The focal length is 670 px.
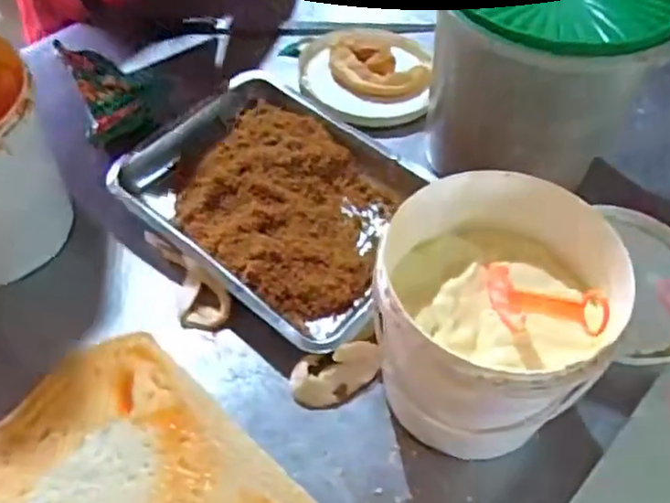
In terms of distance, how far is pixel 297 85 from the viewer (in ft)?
3.014

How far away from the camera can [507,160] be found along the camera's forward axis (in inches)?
28.67

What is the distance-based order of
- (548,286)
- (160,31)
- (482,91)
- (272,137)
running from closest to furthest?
(548,286) < (482,91) < (272,137) < (160,31)

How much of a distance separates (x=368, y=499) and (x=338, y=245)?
28.1cm

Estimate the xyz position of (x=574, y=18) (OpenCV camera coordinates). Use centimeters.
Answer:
(22.9, -22.2, 63.5)

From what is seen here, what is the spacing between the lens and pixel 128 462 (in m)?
0.591

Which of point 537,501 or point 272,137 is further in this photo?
point 272,137

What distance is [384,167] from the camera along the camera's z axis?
83.0 centimetres

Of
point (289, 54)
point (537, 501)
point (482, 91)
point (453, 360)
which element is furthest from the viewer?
point (289, 54)

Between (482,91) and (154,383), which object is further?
(482,91)

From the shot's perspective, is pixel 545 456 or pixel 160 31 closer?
pixel 545 456

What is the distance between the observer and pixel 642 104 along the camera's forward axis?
0.866 m

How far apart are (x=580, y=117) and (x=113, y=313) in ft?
1.755

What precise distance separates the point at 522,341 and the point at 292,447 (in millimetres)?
239

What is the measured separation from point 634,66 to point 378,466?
0.449 metres

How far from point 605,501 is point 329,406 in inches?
43.62

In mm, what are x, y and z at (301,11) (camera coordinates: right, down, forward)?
(-52, -367, 1029)

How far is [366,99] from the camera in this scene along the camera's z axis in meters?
0.898

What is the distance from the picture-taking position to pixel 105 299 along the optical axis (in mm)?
756

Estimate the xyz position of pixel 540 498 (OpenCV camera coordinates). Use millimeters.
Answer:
(189, 227, 610)

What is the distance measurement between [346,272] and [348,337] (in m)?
0.107

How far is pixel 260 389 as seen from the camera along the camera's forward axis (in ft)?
2.153

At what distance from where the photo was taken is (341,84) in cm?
90.7
